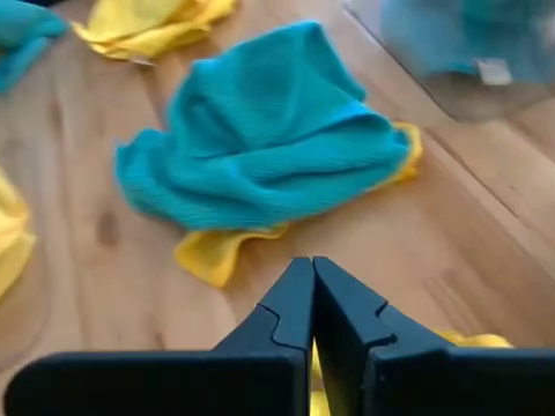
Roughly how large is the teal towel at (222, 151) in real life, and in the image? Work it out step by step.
Real span ~ 18.3 cm
Opposite edges: (123, 192), (364, 94)
Apparent span = sqrt((364 - 123)**2 + (192 - 94)**2) = 260 px
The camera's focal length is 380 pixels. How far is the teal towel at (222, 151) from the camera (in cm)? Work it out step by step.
Distance = focal length * real span / apparent span = 380 * 18.3 / 260 = 26.7 cm
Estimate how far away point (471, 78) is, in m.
0.30
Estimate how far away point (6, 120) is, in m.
0.40
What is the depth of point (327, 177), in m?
0.24
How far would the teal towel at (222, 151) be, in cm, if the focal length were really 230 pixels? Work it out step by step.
Distance = focal length * real span / apparent span = 230 * 18.3 / 260 = 16.2 cm
